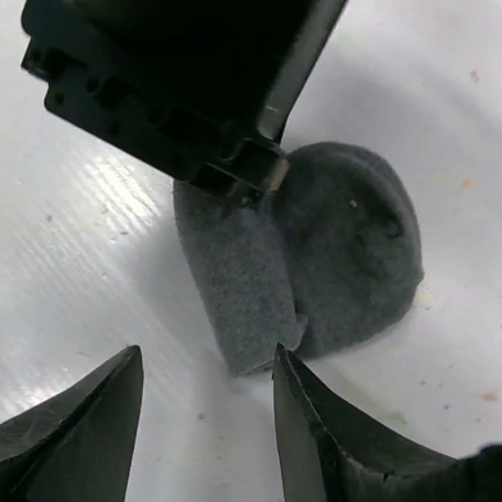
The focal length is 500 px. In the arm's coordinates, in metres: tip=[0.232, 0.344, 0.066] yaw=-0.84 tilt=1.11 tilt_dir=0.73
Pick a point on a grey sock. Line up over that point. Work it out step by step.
Grey sock: at (311, 270)
Going straight down, the gripper lands at: (212, 377)
Error right in the picture ≈ 0.041 m
Error up in the picture ≈ 0.044 m
Picture right, in the arm's axes = (cos(yaw), sin(yaw)) = (cos(-0.84), sin(-0.84)) = (0.667, -0.745)
Picture up, in the arm's axes = (-sin(yaw), cos(yaw)) = (0.745, 0.667)
Move = error right × picture right + error up × picture up = 0.041 × (0.667, -0.745) + 0.044 × (0.745, 0.667) = (0.060, -0.001) m
Goal = tip + move = (0.232, 0.344) + (0.060, -0.001) = (0.292, 0.343) m
Length of the move = √(0.060² + (-0.001)²) = 0.060 m
Already lined up (within 0.02 m)? 0.060 ≥ 0.02, so no
